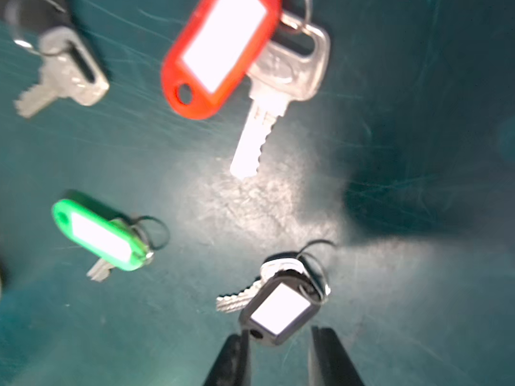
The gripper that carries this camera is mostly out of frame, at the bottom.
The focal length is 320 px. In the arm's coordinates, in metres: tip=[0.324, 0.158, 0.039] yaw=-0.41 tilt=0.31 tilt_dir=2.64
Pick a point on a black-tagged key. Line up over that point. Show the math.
Black-tagged key: at (280, 311)
Spot straight below the gripper: (313, 285)
Error right in the image ≈ -0.013 m
Error up in the image ≈ -0.017 m
Image right, in the arm's axes = (cos(yaw), sin(yaw)) = (cos(-0.41), sin(-0.41)) = (0.917, -0.399)
Image up, in the arm's axes = (-sin(yaw), cos(yaw)) = (0.399, 0.917)
Move = error right × image right + error up × image up = -0.013 × (0.917, -0.399) + (-0.017) × (0.399, 0.917) = (-0.019, -0.010) m
Target = tip + move = (0.324, 0.158) + (-0.019, -0.010) = (0.305, 0.148) m
Length of the move = √((-0.019)² + (-0.010)²) = 0.021 m
Lined up already (within 0.02 m)? 0.021 ≥ 0.02, so no
